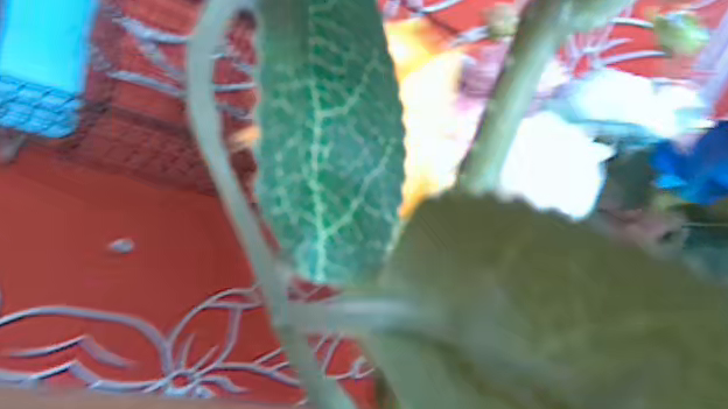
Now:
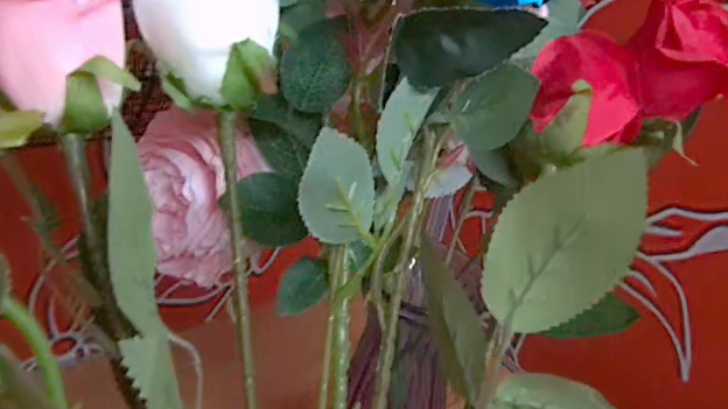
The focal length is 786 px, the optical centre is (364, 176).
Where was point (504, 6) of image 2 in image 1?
out of view
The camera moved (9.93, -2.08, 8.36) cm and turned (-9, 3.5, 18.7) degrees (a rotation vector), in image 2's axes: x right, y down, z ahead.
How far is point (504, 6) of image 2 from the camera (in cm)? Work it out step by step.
Same point in image 1: out of view, so can't triangulate
Depth: about 25.9 cm
